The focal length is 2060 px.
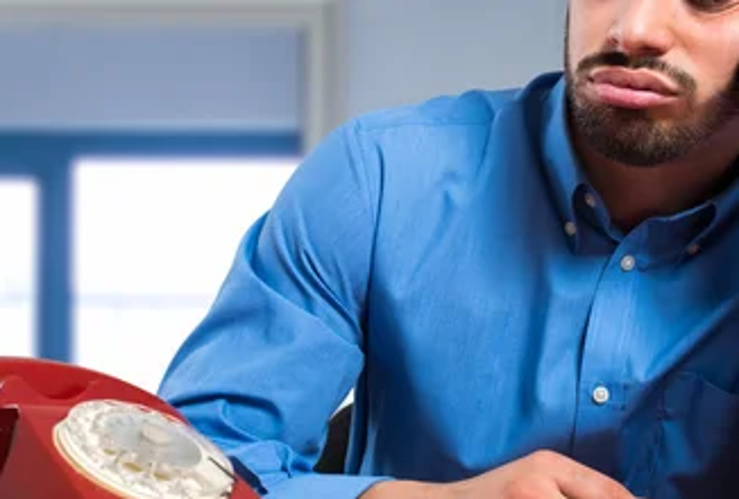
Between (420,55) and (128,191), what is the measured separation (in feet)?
11.4

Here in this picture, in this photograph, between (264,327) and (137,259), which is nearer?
(264,327)

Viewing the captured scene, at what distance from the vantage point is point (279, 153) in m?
10.5

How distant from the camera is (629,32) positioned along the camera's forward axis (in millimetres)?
1505

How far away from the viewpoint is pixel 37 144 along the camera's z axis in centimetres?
989

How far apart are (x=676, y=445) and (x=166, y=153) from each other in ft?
27.6

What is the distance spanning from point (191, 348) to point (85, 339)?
21.1 feet

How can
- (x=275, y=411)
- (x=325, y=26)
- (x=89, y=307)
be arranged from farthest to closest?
(x=89, y=307)
(x=325, y=26)
(x=275, y=411)

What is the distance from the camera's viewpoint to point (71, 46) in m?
10.5

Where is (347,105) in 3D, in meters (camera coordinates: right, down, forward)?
(-0.07, -0.44, 6.26)

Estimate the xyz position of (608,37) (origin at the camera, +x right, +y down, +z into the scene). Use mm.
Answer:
(178, -157, 1529)

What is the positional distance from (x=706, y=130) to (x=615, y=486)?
1.23ft

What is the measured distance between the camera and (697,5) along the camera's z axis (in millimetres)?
1553

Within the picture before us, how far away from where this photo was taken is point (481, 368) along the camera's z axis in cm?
162

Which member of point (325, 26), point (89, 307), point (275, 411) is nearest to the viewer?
point (275, 411)

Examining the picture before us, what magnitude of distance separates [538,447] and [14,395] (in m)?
0.54

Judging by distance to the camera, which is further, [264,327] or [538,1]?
[538,1]

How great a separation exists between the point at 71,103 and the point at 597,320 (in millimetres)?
8545

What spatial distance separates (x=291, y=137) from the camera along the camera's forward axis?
35.2 feet

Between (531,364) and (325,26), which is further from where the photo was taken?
(325,26)

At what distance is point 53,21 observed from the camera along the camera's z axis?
20.3ft

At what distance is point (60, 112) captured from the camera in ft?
32.4

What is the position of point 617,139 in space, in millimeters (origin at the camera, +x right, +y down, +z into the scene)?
(187, -83, 1555)
